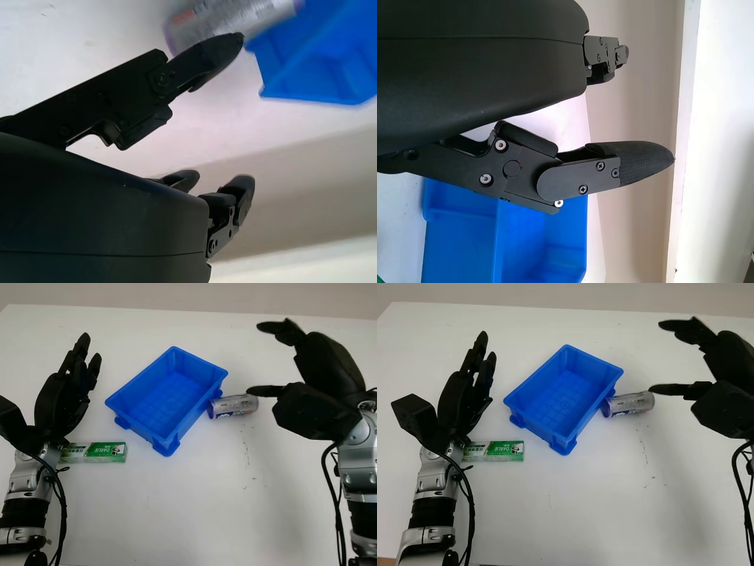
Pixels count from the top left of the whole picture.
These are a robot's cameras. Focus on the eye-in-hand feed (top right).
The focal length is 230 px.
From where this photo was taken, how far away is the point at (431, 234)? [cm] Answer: Estimated at 19.4 cm.
